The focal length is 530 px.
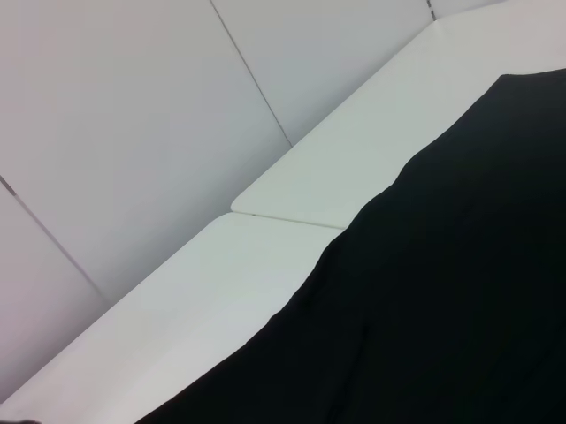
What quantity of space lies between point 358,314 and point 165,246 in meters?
0.447

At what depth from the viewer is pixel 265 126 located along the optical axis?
90.3cm

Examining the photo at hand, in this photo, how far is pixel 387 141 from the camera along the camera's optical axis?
72.0cm

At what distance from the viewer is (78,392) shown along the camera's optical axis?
1.925 ft

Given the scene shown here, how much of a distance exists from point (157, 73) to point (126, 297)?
323mm

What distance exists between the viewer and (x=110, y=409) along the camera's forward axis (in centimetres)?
53.1

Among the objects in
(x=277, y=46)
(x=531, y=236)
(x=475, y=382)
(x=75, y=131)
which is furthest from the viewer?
(x=277, y=46)

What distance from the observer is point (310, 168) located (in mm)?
775

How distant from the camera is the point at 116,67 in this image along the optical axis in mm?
748

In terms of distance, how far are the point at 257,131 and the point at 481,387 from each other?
62.8cm

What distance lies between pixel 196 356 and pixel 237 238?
0.205 meters

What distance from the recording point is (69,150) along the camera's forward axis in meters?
0.729

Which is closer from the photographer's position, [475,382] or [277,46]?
[475,382]

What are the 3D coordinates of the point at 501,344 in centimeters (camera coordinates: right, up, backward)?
(14.4, -8.9, -36.4)

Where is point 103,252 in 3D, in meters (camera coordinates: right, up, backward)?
(-0.266, -0.056, -0.774)

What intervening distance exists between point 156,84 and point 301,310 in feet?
1.464

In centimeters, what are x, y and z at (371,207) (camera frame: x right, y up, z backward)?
(9.2, 0.7, -58.8)

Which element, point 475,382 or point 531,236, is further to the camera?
point 531,236

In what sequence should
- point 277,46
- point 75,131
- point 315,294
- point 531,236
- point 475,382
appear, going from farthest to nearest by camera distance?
point 277,46
point 75,131
point 315,294
point 531,236
point 475,382

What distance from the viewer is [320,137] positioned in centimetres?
85.6

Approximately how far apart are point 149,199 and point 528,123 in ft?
1.712

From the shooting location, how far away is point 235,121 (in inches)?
34.18

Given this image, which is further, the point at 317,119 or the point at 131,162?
the point at 317,119
